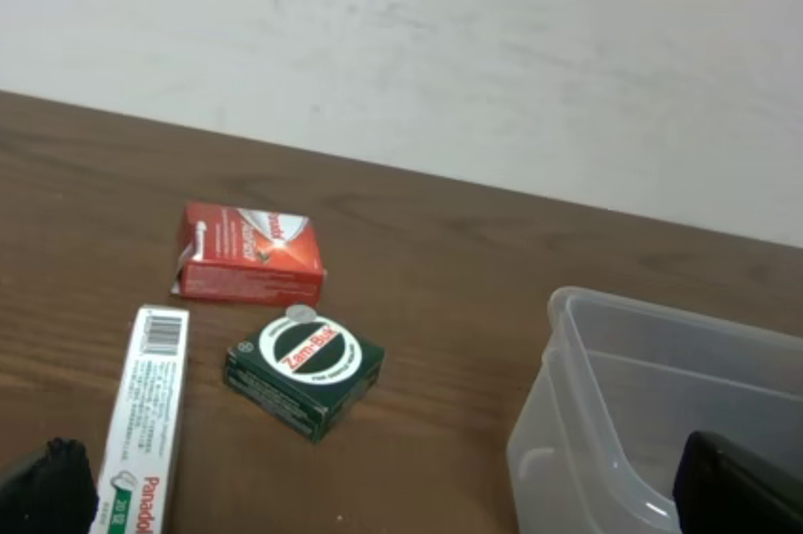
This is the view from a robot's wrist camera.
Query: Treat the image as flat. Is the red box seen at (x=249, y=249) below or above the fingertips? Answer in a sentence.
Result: The red box seen at (x=249, y=249) appears above the fingertips in the image.
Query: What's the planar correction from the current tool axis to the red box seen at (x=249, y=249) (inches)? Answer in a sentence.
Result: To center the red box seen at (x=249, y=249) on the tool axis, the gripper moves 3.0 in left and 3.8 in down.
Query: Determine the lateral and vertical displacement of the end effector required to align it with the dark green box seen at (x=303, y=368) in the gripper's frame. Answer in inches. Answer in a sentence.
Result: Move the gripper 1.3 in left and 4.9 in down.
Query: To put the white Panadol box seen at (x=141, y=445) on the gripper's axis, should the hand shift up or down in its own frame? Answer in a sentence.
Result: Go down.
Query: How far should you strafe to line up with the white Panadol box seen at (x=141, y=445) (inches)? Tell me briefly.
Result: 3.3 in left or so.
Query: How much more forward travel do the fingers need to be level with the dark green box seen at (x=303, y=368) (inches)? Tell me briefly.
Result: 7.4 in or so.
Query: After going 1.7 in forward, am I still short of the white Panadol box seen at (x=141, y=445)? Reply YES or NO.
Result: YES
